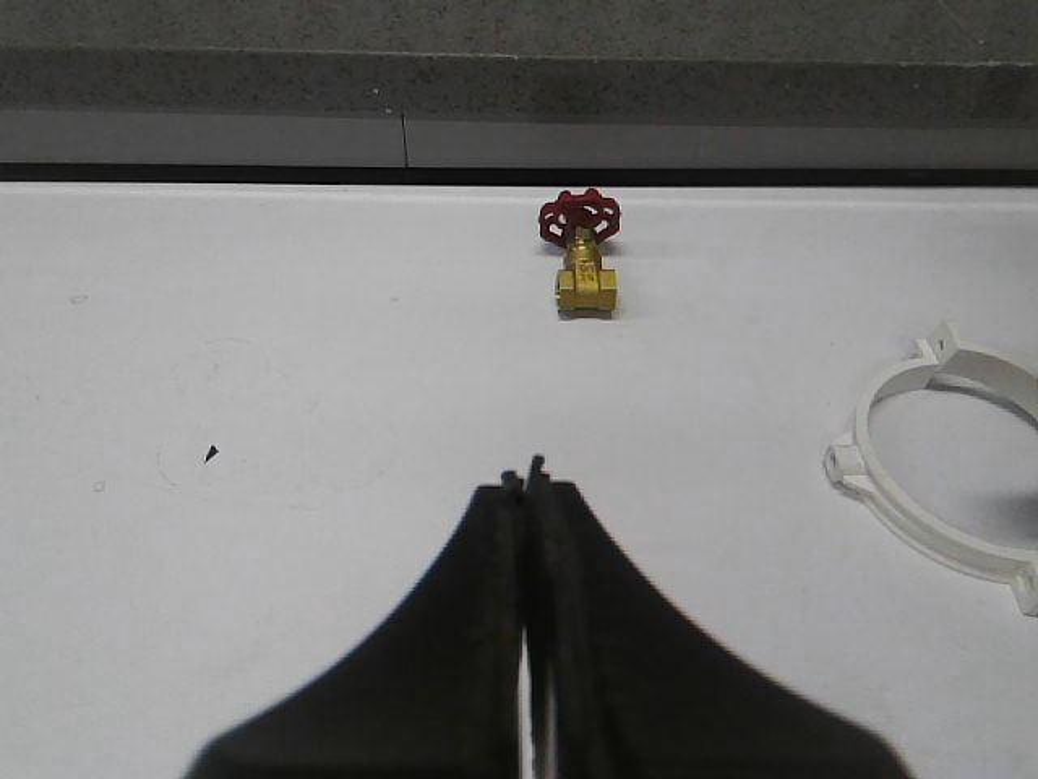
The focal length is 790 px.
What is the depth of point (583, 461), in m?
0.402
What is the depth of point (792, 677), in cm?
33.0
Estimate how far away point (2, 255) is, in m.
0.496
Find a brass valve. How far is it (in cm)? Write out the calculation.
Location: (578, 223)
Endpoints: (576, 310), (579, 194)
Size in the image = √((579 - 576)² + (310 - 194)²) = 116 px
Physical size ≈ 7.3 cm
Distance from the camera = focal length × physical size / size in the image = 790 × 7.3 / 116 = 49.7 cm
